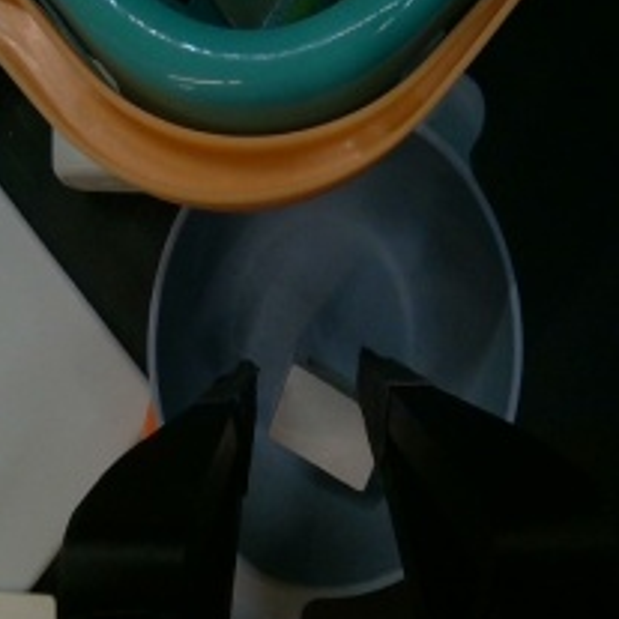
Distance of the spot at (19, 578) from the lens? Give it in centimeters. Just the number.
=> 19.6
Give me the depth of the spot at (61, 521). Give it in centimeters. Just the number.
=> 19.8
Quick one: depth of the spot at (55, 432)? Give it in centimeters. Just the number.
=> 19.7
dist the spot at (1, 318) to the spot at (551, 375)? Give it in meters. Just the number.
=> 0.247
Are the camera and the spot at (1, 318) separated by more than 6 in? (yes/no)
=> yes
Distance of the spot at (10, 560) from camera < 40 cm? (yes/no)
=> yes
